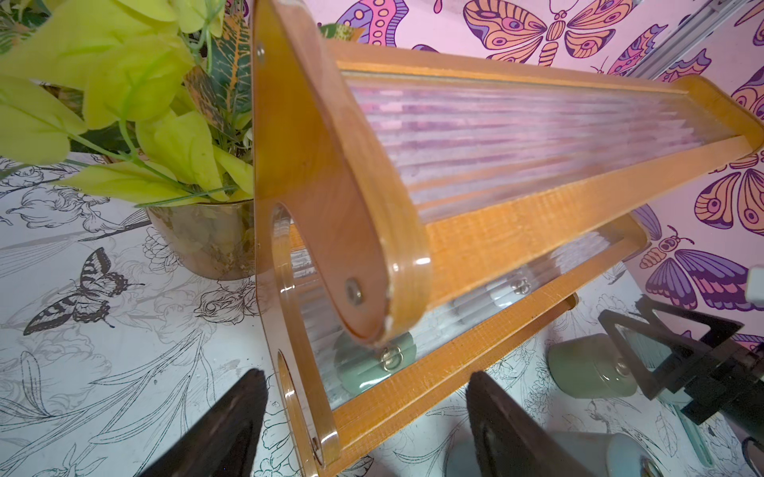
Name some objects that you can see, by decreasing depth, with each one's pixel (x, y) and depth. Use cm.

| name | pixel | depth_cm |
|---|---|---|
| green cylindrical container | [591, 366] | 36.2 |
| green cylindrical container | [616, 454] | 28.6 |
| green potted plant | [151, 99] | 14.7 |

